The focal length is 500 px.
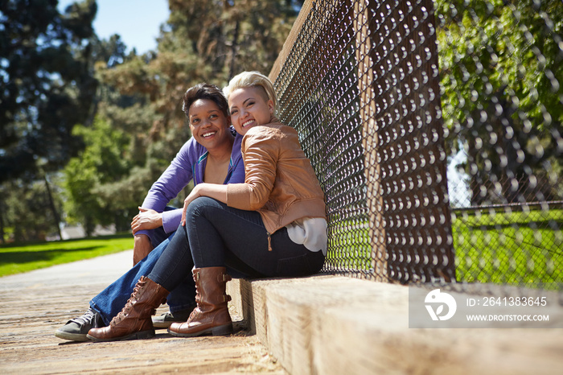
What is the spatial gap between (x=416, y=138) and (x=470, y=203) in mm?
263

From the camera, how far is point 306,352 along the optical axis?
1474 millimetres

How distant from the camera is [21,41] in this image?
2433cm

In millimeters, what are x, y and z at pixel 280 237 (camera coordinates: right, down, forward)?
(-6, 246, 2463)

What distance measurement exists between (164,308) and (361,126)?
2.65 m

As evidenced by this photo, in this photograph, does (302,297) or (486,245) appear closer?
(486,245)

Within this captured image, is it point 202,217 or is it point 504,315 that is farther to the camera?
point 202,217

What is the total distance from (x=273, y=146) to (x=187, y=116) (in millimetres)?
1334

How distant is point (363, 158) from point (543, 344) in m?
1.43

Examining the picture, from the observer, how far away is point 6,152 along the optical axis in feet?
81.2

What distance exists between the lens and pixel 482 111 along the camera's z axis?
3.80 feet

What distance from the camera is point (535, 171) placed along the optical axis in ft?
4.78

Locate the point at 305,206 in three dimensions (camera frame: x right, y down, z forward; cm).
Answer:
(12, 9, 248)

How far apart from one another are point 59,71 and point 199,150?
2379 centimetres

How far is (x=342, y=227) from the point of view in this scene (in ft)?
8.59

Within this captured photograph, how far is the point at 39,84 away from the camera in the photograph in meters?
24.4

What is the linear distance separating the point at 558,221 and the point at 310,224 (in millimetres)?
1198

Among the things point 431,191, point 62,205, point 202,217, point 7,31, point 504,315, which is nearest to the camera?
point 504,315

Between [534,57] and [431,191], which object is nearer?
[431,191]

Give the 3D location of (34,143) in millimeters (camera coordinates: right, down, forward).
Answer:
(-12027, -2132, 24500)

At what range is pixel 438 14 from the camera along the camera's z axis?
158 cm

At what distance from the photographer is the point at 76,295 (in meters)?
5.19

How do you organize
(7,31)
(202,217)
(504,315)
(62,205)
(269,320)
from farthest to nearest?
(62,205) → (7,31) → (202,217) → (269,320) → (504,315)
